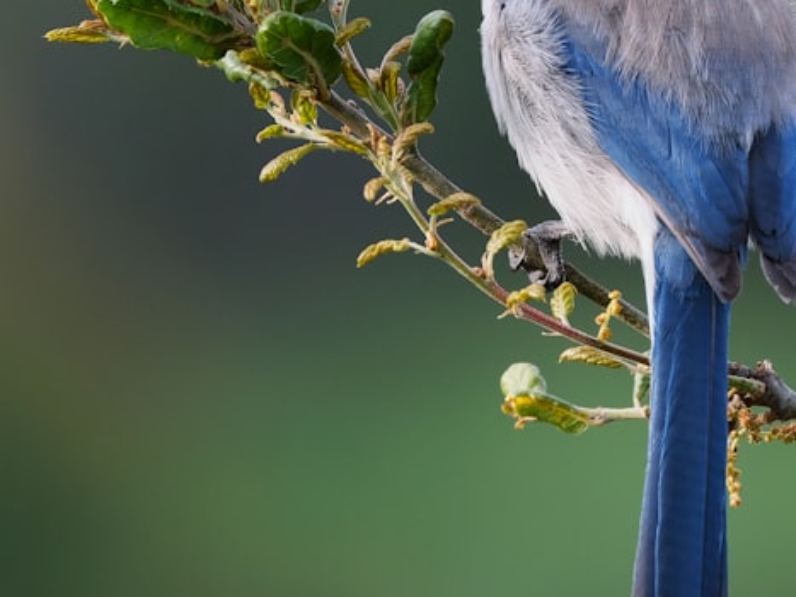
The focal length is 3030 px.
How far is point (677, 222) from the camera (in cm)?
116.8
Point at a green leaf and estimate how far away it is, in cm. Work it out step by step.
Location: (167, 24)
Opposite edges: (98, 5), (234, 41)
Span in pixels = √((234 - 98)² + (41 - 5)²) = 141 px
Actual span ≈ 4.4 cm
Distance from the camera = focal length · actual span / span in pixels = 3030 · 4.4 / 141 = 94.6 cm
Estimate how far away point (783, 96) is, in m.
1.24
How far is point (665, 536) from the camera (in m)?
1.04
